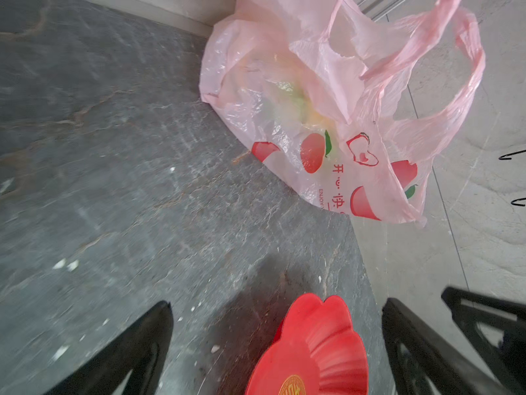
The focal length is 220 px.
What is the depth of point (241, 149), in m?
0.309
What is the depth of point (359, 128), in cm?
25.3
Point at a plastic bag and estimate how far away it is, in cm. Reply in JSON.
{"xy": [297, 83], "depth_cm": 28.8}
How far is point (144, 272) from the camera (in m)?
0.193
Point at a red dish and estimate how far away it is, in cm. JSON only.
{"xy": [314, 361], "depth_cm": 32.4}
